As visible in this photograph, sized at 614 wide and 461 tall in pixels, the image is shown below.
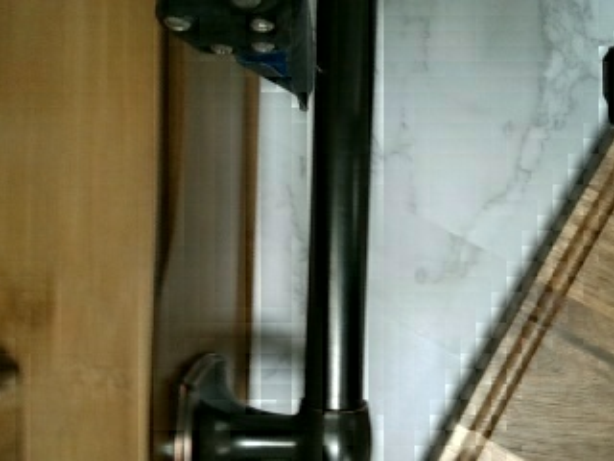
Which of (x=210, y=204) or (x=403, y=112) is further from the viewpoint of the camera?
(x=403, y=112)

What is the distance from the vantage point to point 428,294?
275 millimetres

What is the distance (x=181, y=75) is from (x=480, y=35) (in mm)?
157

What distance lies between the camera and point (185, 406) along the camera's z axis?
19.3cm

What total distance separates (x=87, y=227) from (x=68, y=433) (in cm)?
5.6

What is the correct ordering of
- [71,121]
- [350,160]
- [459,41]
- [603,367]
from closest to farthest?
[71,121], [350,160], [603,367], [459,41]

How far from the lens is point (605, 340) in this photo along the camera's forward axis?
0.825ft

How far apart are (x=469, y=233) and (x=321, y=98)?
0.364 ft

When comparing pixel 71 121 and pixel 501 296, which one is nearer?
pixel 71 121

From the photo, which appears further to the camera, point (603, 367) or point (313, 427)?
point (603, 367)

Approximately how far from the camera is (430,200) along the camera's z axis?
0.903 ft

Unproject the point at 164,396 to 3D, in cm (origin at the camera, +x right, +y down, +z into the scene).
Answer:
(-4.2, 4.9, 17.8)

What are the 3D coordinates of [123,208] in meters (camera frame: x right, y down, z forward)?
(-0.049, -0.006, 0.163)

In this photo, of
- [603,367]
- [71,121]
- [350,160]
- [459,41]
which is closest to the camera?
[71,121]

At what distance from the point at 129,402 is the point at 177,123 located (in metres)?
0.08

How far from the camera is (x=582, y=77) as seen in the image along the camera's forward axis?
0.26 meters

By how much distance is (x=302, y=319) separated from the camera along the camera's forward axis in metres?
0.28

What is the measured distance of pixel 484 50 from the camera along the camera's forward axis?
0.889 feet

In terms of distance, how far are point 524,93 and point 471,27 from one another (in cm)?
3.9

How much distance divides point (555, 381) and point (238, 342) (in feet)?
0.46

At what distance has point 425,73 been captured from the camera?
27.5 centimetres

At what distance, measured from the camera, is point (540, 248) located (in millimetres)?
265

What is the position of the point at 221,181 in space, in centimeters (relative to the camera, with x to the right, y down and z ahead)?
(-3.3, -1.9, 23.4)
